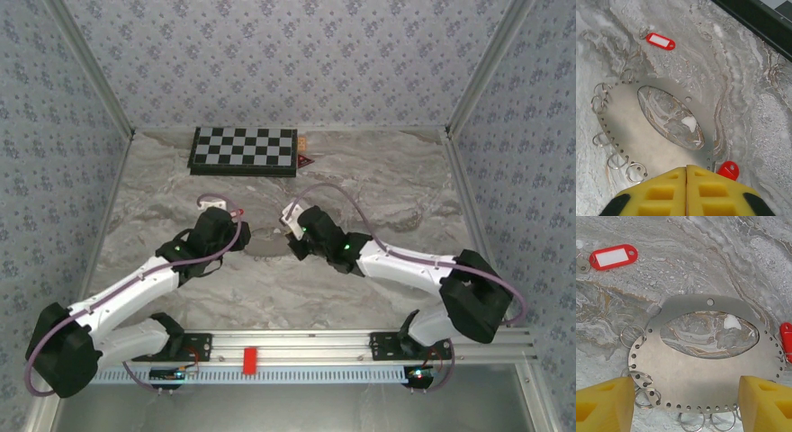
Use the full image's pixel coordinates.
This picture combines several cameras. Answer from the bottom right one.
### What move in the plane normal to the approach direction makes the tool tip face the keys at pixel (613, 257) head-on?
A) left: 7.3 centimeters, then up: 1.5 centimeters
B) right: 7.3 centimeters, then up: 1.5 centimeters
A

### how far ahead of the gripper tips is the keys at pixel (613, 257) along its axis
A) 28.4 centimeters
B) 51.6 centimeters
C) 93.7 centimeters
D) 15.7 centimeters
D

